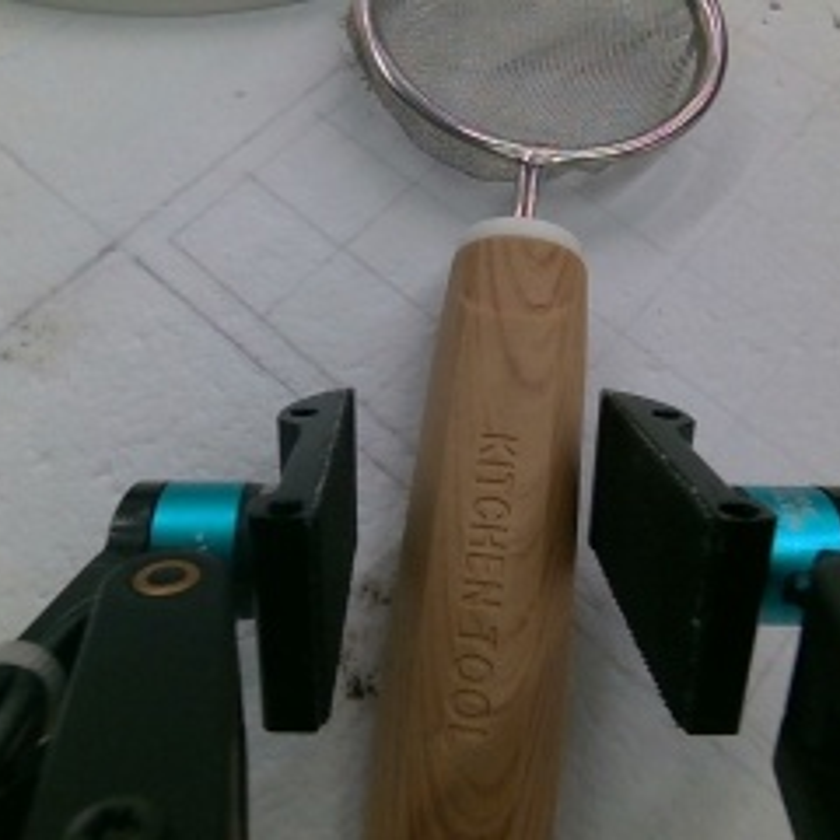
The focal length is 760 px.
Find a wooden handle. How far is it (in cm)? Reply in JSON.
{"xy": [463, 778], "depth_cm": 8.9}
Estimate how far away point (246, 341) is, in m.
0.128
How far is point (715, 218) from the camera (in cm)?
14.3
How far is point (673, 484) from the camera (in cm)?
7.6
